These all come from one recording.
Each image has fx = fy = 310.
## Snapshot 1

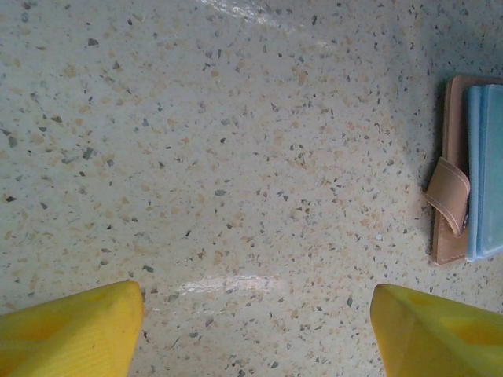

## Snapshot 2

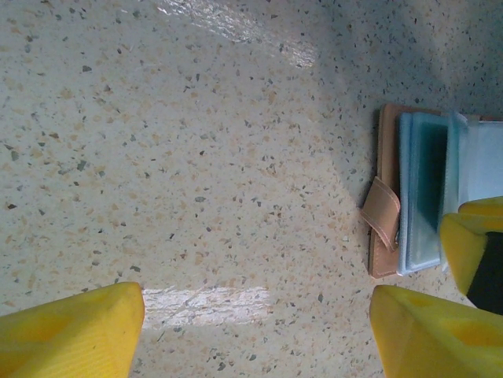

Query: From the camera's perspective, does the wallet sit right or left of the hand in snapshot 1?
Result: Right.
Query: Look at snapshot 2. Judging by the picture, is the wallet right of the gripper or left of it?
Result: Right.
